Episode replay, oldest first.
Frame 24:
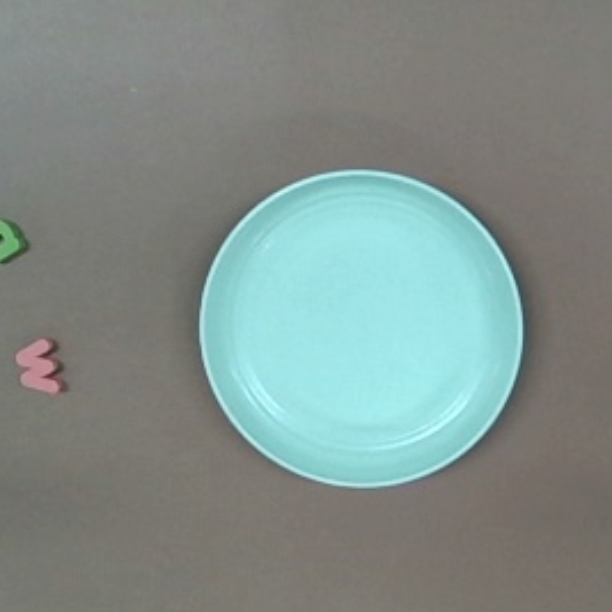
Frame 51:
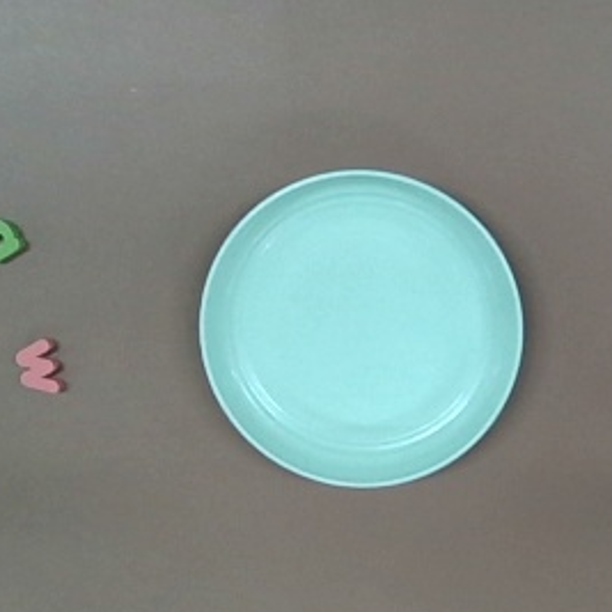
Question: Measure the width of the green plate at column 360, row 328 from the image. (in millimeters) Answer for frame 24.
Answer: 199

